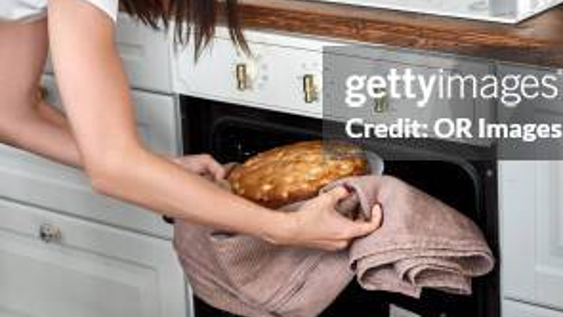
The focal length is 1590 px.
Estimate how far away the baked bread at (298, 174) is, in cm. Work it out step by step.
Edges: (232, 191), (364, 152)
Actual size ≈ 21.1 cm
Size in pixels = sqrt((364 - 232)^2 + (191 - 152)^2) = 138 px
Distance = focal length * actual size / size in pixels = 1590 * 21.1 / 138 = 243.1 cm
